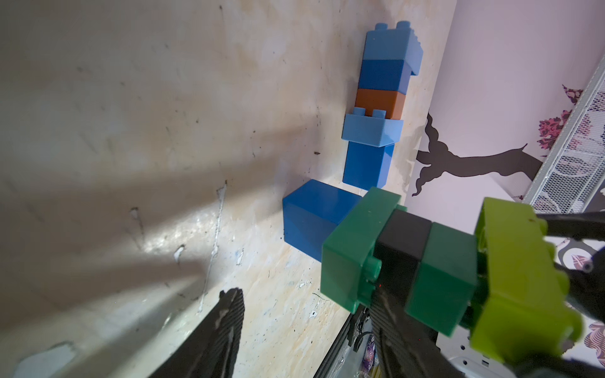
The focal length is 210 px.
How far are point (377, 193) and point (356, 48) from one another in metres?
0.101

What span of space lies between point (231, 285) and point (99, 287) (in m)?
0.056

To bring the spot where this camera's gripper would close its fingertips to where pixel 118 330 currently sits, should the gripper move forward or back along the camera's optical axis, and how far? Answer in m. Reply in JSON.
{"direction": "back", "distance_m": 0.026}

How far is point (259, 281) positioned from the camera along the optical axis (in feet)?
0.422

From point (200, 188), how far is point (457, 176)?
0.711 m

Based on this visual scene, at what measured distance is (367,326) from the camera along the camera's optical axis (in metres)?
0.448

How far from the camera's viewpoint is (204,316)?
0.324 feet

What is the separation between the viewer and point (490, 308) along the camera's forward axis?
0.242 feet

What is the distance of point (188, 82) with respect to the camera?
6.8 centimetres

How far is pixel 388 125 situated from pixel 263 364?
19.5 centimetres

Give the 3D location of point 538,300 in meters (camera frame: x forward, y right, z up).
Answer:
(0.070, 0.078, -0.037)

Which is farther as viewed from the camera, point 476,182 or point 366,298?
point 476,182

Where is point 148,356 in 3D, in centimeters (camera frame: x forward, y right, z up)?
(8.1, -6.0, -6.3)

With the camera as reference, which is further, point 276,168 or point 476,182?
point 476,182

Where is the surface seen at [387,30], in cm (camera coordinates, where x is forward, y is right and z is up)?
(15.4, 6.0, 10.3)

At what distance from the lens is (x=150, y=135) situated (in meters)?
0.063

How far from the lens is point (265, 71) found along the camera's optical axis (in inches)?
3.61

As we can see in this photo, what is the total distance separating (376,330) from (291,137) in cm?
9.6

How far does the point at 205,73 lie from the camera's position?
71 mm

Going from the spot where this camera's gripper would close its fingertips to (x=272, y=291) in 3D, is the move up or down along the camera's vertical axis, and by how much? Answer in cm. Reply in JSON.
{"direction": "down", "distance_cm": 2.0}

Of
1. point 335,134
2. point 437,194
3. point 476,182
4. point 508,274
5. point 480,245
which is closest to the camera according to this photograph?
point 508,274

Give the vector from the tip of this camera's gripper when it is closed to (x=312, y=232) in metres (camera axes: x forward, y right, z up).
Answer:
(0.029, 0.004, 0.022)

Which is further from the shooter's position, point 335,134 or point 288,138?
point 335,134

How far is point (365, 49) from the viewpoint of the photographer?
0.539 feet

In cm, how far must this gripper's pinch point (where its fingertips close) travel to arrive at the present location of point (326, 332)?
25.0

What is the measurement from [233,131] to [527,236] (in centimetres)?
13.5

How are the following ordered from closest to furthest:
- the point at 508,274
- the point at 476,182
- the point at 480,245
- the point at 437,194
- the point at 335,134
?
the point at 508,274
the point at 480,245
the point at 335,134
the point at 476,182
the point at 437,194
